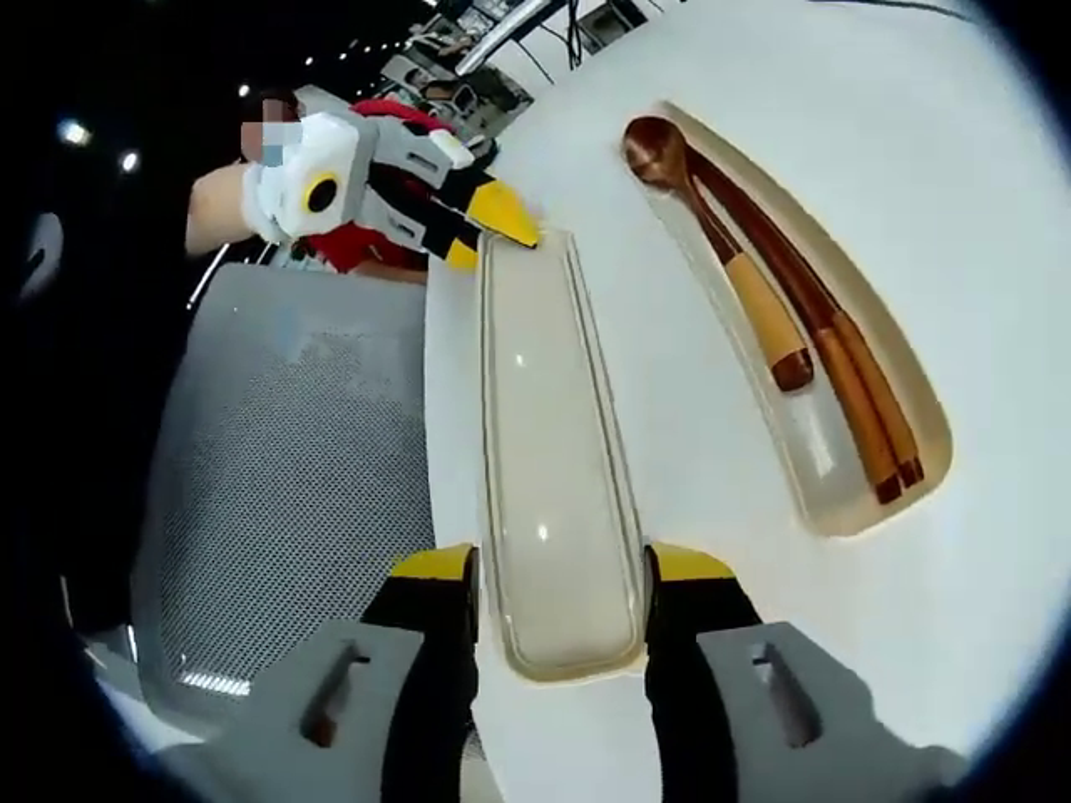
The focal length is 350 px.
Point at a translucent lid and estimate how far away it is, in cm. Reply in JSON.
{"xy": [563, 551], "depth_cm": 11.9}
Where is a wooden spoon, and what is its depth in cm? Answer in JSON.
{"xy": [656, 149], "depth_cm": 15.9}
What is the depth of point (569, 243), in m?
0.205
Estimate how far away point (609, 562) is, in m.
0.116
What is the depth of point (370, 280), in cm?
34.2
